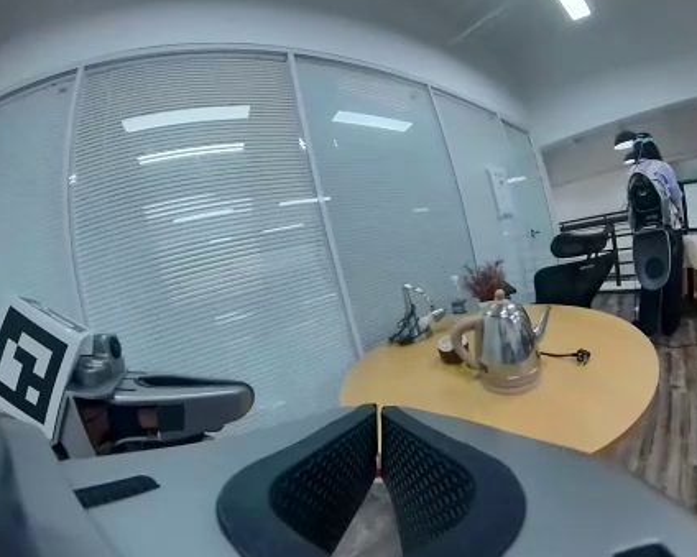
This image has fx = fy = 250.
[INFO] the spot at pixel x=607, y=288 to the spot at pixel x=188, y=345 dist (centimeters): 420.6
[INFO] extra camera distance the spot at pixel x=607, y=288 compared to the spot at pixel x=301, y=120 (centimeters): 112.2
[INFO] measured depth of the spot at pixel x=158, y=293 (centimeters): 82.9
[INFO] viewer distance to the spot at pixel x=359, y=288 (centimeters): 120.6
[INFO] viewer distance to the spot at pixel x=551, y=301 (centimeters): 107.2
